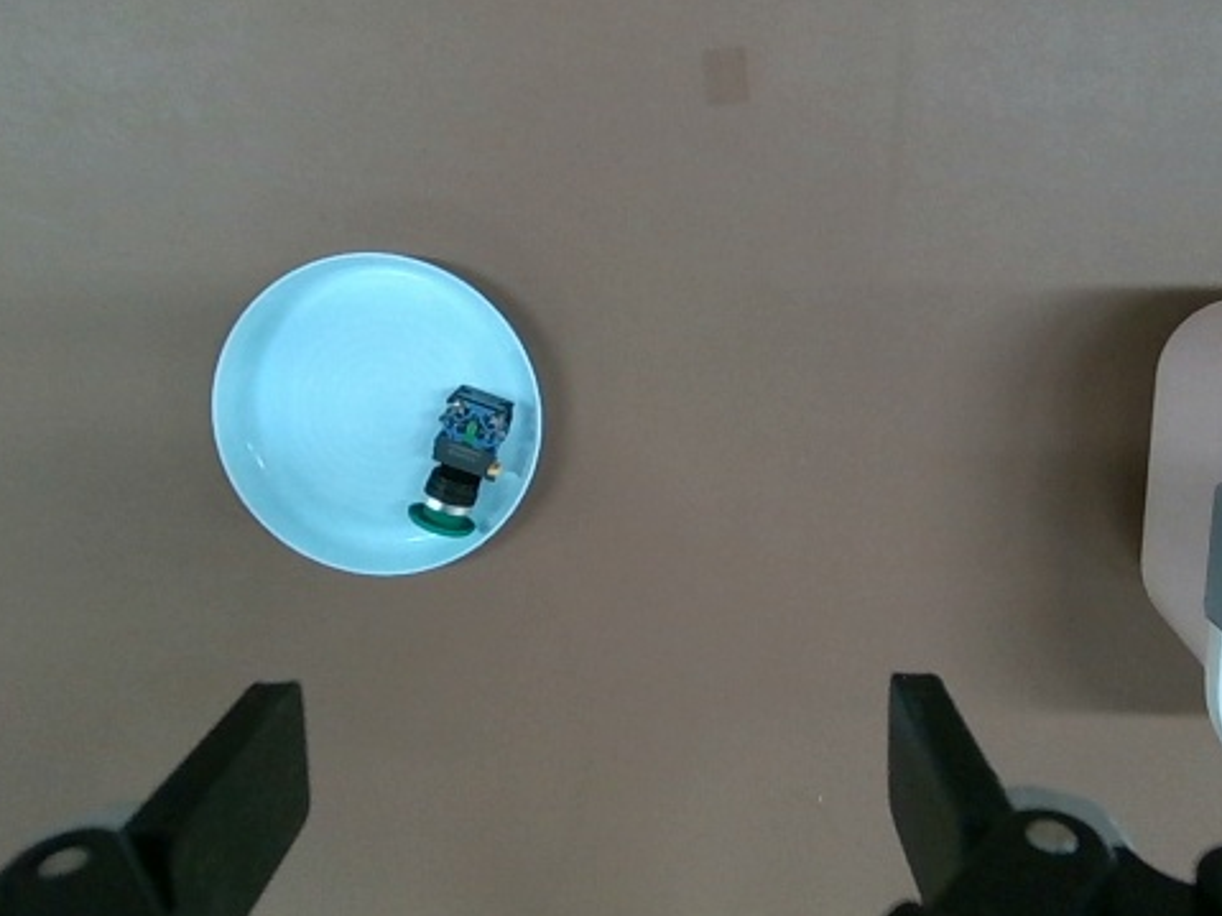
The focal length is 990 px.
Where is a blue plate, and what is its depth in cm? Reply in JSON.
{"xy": [343, 361], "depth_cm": 55.7}
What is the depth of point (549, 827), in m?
0.599
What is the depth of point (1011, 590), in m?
0.571
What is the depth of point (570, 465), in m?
0.565
